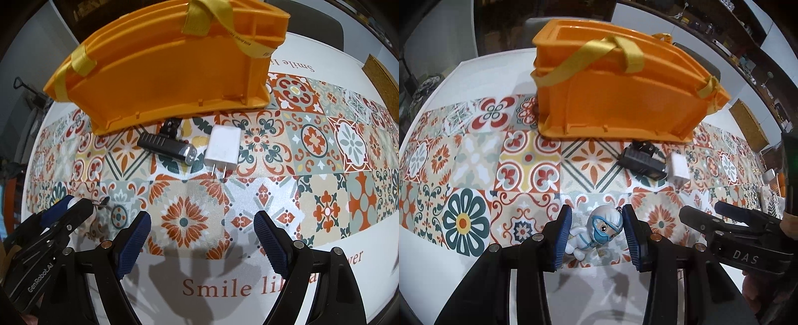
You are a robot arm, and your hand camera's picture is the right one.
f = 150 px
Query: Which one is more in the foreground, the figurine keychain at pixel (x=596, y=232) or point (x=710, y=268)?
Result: point (x=710, y=268)
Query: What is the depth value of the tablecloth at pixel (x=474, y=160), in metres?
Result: 0.179
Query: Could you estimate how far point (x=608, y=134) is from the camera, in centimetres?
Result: 22.8
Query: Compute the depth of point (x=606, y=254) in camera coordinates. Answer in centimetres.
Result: 16.6
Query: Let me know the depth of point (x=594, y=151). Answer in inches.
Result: 9.0
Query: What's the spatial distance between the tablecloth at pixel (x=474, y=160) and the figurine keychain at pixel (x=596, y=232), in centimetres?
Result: 21.1
